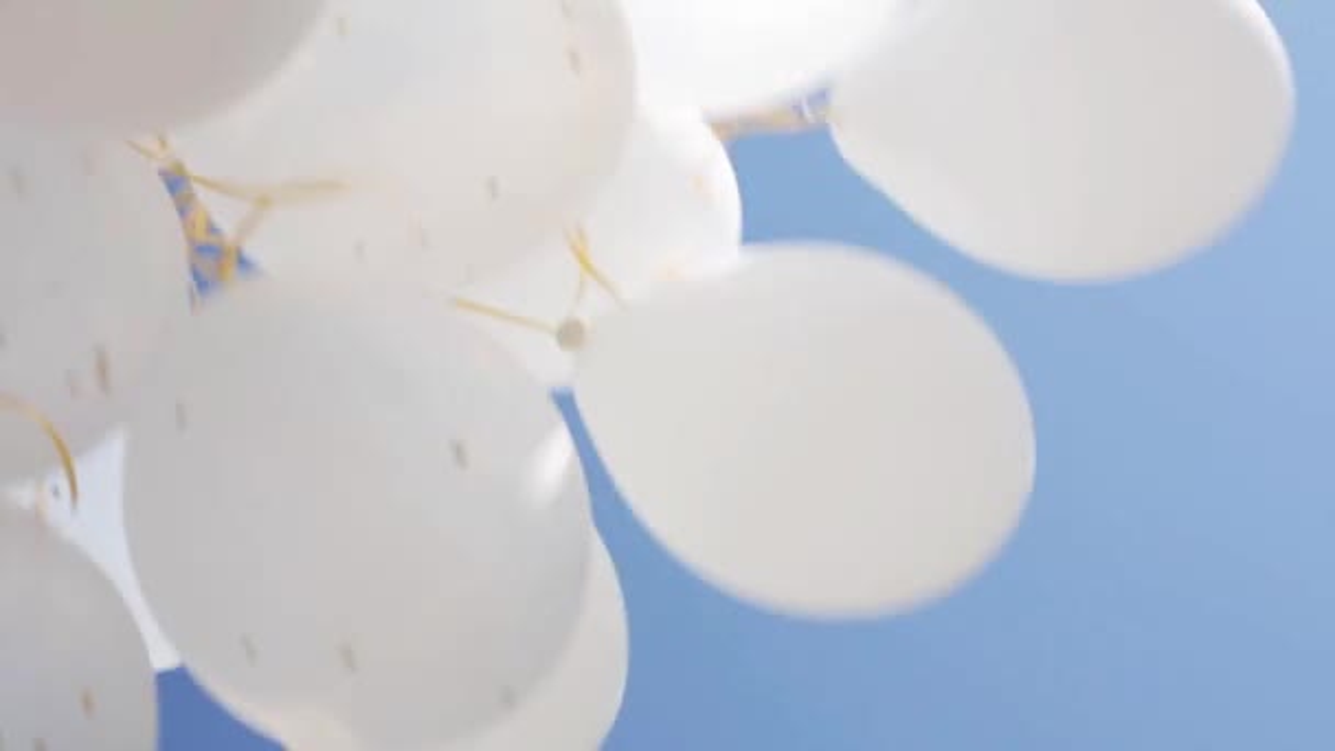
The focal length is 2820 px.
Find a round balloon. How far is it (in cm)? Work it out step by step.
Pixel: (813, 431)
Edges: (580, 370), (1028, 488)
Size in the image = √((1028 − 580)² + (488 − 370)²) = 463 px
True size ≈ 28.0 cm
Depth = focal length × true size ÷ size in the image = 2820 × 28.0 ÷ 463 = 170.5 cm
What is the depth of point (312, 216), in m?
1.679
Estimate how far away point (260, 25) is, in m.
1.585
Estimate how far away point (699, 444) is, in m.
1.694
